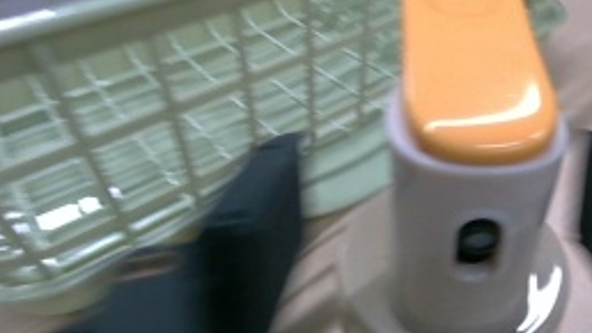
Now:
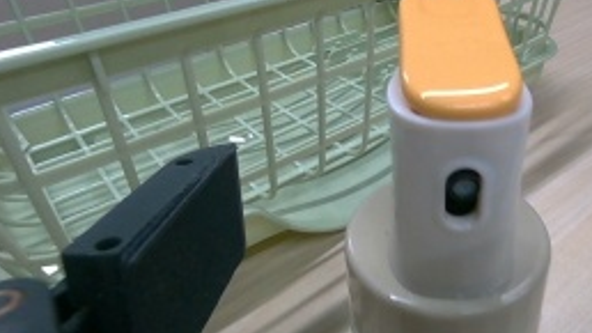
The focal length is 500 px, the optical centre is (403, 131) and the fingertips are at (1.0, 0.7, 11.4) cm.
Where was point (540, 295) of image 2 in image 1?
[557, 332]
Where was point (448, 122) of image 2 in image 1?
[463, 166]
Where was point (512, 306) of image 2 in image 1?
out of view
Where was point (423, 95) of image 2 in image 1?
[431, 126]
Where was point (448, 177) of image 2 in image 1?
[460, 228]
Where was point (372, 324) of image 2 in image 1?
out of view
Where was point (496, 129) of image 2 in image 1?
[521, 175]
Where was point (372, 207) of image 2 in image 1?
[370, 223]
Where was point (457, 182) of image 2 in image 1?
[472, 235]
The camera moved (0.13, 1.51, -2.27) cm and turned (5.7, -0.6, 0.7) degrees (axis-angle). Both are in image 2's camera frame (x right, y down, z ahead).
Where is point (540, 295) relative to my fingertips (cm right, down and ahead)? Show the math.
In image 1: (557, 332)
Lens distortion: small
With the camera's turn undone = (557, 332) rotated by (-5.7, 0.6, -0.7) degrees = (573, 391)
Parallax in y = 391 - 295 = 96 px
Pixels from centre = 391 - 131 = 260 px
Depth = (focal length × move down - pixels from centre × move ahead) / parallax = (500 × 1.51 - 260 × (-2.27)) / 96 = (755 - (-590.2)) / 96 = 1345.2 / 96 = 14.0 cm
Right of the camera = (x - centre x) × depth / focal length = (540 - 403) × 14.0 / 500 = 3.8 cm
Down from the camera = (y - centre y) × depth / focal length = (295 - 131) × 14.0 / 500 = 4.6 cm
Offset = (right, down, depth) - fingertips = (3.8, 4.6, 14.0) - (1.0, 0.7, 11.4) = (2.8, 3.9, 2.6) cm
Between the fingers? no
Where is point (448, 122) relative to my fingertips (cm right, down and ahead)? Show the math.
In image 1: (463, 166)
Lens distortion: small
With the camera's turn undone = (463, 166) rotated by (-5.7, 0.6, -0.7) degrees = (470, 216)
Parallax in y = 216 - 122 = 94 px
Pixels from centre = 216 - 131 = 85 px
Depth = (focal length × move down - pixels from centre × move ahead) / parallax = (500 × 1.51 - 85 × (-2.27)) / 94 = (755 - (-192.95)) / 94 = 947.95 / 94 = 10.1 cm
Right of the camera = (x - centre x) × depth / focal length = (448 - 403) × 10.1 / 500 = 0.9 cm
Down from the camera = (y - centre y) × depth / focal length = (122 - 131) × 10.1 / 500 = -0.2 cm
Offset = (right, down, depth) - fingertips = (0.9, -0.2, 10.1) - (1.0, 0.7, 11.4) = (-0.1, -0.9, -1.3) cm
Between the fingers? maybe
